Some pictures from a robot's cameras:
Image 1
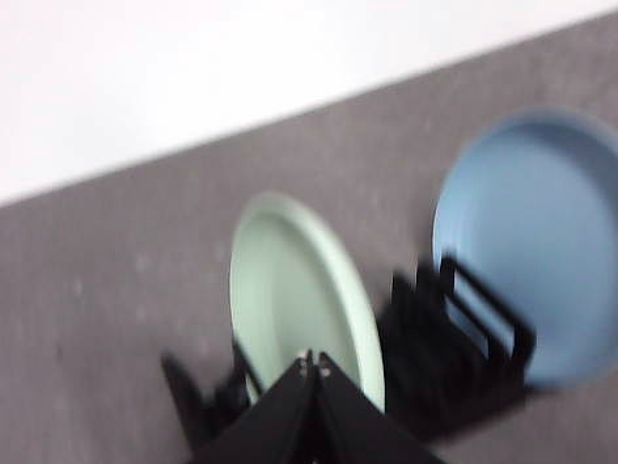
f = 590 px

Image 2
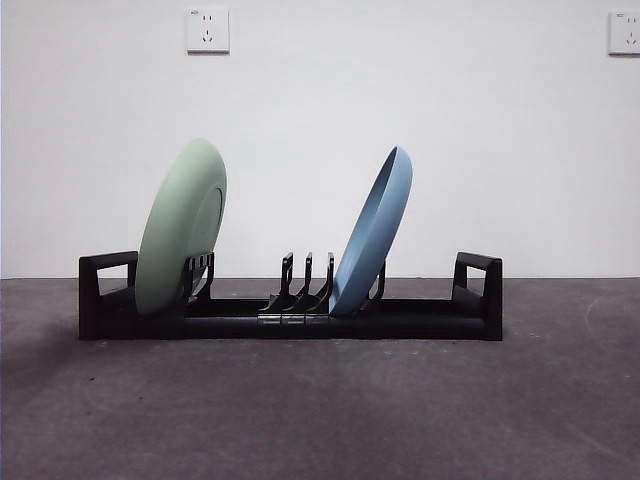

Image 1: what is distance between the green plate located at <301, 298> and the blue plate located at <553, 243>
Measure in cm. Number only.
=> 19.9
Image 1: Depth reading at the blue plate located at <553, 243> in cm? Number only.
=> 45.1
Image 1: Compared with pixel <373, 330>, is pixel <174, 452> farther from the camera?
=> yep
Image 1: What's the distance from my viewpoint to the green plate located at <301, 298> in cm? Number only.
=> 40.7
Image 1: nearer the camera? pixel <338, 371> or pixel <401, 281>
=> pixel <338, 371>
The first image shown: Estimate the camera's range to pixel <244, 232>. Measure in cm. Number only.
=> 41.6
